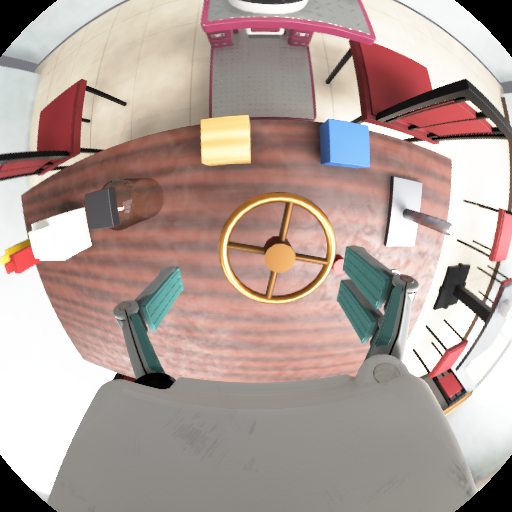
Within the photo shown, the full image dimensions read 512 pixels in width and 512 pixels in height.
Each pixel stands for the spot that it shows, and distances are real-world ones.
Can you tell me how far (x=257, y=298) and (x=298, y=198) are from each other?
0.594ft

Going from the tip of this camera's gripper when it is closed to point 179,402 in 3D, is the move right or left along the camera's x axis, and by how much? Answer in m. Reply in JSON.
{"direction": "left", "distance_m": 0.019}

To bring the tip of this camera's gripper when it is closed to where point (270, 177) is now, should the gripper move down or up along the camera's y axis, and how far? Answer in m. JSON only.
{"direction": "up", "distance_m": 0.182}

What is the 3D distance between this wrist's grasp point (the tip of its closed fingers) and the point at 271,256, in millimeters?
164

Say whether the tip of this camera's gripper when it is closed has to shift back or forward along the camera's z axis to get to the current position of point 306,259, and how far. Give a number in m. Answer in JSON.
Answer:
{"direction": "forward", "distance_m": 0.181}

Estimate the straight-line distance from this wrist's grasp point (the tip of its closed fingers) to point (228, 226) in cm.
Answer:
17.8

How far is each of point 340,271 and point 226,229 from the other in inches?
7.91

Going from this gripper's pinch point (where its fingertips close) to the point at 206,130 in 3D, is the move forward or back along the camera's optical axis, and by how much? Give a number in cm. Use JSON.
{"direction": "forward", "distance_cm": 17.2}

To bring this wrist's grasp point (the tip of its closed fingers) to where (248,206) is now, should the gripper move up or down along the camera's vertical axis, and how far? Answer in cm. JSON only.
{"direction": "up", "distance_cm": 8.8}

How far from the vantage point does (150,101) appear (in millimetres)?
893

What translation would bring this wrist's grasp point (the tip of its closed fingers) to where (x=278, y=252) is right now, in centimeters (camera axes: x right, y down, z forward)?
(3.0, -2.1, 16.0)

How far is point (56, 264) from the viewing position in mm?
481

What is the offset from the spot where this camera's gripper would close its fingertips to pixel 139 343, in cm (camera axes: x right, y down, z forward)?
(-5.0, 1.9, -6.7)

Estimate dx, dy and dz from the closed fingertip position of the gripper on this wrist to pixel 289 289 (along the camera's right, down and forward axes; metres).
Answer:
(0.082, 0.070, 0.358)

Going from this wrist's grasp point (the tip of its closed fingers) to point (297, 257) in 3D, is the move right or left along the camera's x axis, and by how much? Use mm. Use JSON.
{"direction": "right", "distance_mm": 63}

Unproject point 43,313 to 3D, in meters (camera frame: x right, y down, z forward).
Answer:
(-2.560, 0.693, 1.262)

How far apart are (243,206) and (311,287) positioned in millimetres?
179

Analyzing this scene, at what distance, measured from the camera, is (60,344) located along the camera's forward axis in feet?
4.688

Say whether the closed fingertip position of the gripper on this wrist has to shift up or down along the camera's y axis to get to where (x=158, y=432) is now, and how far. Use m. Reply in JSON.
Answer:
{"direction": "down", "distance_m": 0.016}

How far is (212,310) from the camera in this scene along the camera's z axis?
51.7 centimetres
